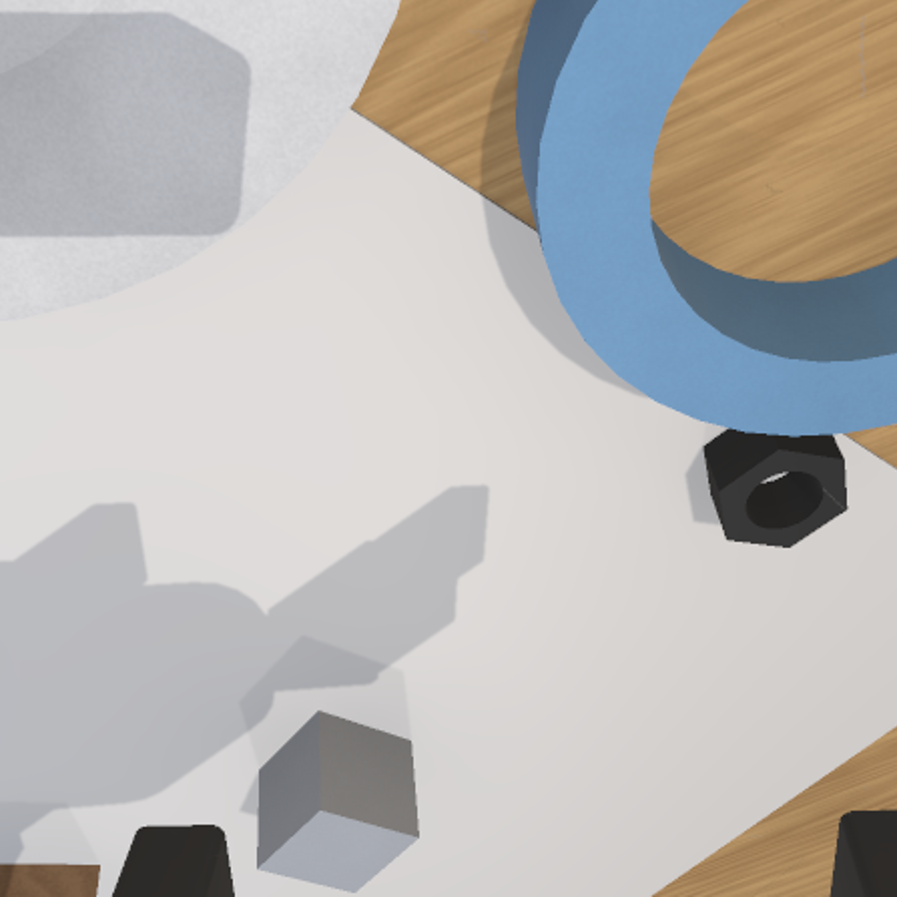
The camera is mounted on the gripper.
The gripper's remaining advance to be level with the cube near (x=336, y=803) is 123mm.
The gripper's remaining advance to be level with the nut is 136mm.
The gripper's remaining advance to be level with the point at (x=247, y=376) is 118mm.
